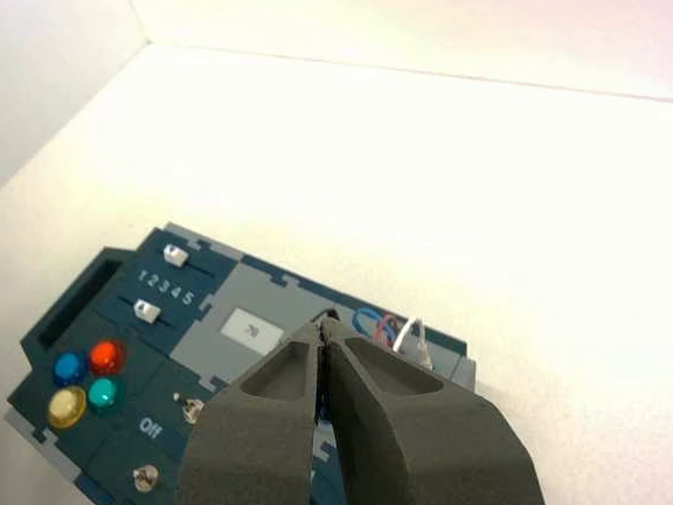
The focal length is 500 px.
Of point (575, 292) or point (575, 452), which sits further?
point (575, 292)

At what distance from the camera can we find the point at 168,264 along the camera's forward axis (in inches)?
17.23

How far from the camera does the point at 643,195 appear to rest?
487 millimetres

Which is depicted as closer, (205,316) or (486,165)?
(205,316)

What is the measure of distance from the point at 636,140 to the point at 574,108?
0.075 metres

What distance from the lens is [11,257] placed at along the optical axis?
61.6 centimetres

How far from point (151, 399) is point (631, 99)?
560 millimetres

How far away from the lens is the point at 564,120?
56.1 centimetres

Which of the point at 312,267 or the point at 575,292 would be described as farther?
the point at 312,267

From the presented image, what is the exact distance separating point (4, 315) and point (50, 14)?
18.46 inches

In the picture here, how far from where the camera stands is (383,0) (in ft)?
1.918

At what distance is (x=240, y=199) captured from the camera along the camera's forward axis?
0.595 meters

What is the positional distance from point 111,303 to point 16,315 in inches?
8.83

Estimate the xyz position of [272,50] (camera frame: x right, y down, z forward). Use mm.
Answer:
(-97, -305, 741)

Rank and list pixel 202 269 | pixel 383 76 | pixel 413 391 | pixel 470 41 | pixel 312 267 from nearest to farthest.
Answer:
pixel 413 391
pixel 202 269
pixel 312 267
pixel 470 41
pixel 383 76

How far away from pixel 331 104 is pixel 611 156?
0.334 meters

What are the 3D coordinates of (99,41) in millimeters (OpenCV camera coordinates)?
(-399, -357, 800)

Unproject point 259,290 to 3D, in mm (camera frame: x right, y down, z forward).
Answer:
(-63, 31, 404)

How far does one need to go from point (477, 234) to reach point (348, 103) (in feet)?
0.889

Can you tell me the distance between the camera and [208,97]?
74.0 centimetres

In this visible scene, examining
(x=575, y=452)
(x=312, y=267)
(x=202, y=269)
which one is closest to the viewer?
(x=575, y=452)

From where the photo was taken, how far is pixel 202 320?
39.7 cm

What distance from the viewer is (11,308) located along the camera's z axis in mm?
564
